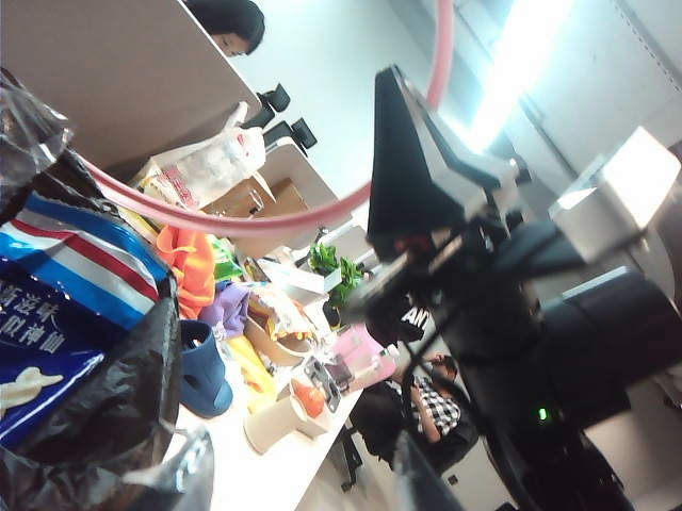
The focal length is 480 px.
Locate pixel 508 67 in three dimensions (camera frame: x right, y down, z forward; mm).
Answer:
(1258, -1503, 3854)

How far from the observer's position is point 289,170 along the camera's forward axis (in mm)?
1361

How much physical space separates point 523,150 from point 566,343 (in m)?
4.764

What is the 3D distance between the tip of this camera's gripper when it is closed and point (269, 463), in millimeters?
870

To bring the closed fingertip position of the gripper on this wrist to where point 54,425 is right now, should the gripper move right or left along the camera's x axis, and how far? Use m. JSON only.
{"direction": "left", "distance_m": 0.098}

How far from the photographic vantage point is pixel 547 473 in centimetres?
27.3

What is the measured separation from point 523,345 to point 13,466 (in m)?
0.223

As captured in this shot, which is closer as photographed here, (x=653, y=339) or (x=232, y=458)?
(x=653, y=339)

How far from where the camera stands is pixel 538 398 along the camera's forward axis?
261 mm

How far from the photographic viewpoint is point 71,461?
166 millimetres

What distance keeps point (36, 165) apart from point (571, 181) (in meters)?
4.331

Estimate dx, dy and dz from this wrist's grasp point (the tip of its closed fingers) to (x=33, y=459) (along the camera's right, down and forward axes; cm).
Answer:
(-9.9, 3.1, 7.0)

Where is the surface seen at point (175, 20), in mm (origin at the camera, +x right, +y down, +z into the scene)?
(-235, -319, 655)

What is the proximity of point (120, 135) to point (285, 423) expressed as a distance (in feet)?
1.867

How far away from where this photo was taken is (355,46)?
16.883 feet

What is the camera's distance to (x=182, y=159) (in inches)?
34.13

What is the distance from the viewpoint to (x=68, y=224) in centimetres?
23.7

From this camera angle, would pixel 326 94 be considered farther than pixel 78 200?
Yes

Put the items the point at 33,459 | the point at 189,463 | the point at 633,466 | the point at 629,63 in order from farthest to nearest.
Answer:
the point at 633,466, the point at 629,63, the point at 33,459, the point at 189,463

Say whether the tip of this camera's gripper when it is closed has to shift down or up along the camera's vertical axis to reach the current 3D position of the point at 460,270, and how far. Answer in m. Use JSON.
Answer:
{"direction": "up", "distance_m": 0.031}

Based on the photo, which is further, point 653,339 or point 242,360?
point 242,360

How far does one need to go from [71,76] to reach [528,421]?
2.256 feet

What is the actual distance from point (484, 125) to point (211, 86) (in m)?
4.569

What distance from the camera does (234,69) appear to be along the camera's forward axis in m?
0.822

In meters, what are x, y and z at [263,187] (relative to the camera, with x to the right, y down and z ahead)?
(-0.195, -0.156, 1.089)

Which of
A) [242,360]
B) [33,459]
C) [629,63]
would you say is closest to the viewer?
[33,459]

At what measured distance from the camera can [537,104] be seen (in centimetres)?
382.0
